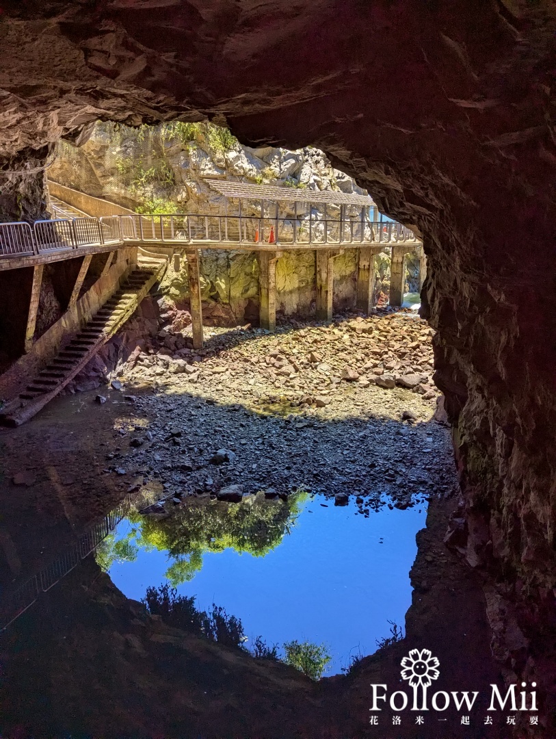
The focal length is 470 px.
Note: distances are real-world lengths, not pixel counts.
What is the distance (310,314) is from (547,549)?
18801mm

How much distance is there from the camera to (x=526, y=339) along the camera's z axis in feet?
17.3

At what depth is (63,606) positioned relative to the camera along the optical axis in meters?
7.15

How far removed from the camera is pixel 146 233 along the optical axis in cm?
2031

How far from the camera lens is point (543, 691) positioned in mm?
4766

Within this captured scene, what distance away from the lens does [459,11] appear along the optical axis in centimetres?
461

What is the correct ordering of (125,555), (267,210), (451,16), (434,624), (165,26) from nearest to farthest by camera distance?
(451,16), (165,26), (434,624), (125,555), (267,210)

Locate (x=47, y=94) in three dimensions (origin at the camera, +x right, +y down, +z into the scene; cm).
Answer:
(-369, -440, 747)

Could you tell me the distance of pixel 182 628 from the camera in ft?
22.7

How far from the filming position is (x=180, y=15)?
5395mm

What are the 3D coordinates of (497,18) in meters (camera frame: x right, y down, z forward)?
(2.07, -3.32, 4.41)

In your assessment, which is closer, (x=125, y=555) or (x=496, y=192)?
(x=496, y=192)

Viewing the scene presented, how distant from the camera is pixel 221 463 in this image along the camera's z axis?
36.3 ft

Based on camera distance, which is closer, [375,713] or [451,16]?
[451,16]

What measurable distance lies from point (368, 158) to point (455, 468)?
22.7 ft

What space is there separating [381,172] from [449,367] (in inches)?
161

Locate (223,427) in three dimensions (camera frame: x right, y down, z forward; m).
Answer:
(-1.49, 1.57, 12.69)

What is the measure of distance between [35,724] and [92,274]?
14.7 meters

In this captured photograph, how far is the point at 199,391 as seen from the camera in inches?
596

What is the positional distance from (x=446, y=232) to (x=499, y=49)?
3177 millimetres

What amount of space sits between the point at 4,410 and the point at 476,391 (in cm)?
1215

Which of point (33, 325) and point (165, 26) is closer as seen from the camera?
point (165, 26)

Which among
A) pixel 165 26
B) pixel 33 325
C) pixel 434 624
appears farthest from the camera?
pixel 33 325
